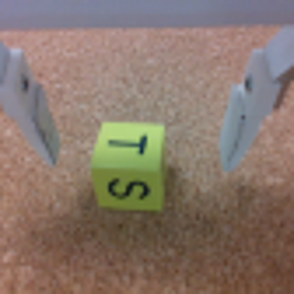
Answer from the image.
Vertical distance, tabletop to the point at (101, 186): 2 cm
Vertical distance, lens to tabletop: 16 cm
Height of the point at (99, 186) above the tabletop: 2 cm
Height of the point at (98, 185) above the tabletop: 2 cm
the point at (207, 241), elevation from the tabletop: 0 cm
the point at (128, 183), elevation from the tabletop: 2 cm
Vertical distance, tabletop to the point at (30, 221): 0 cm
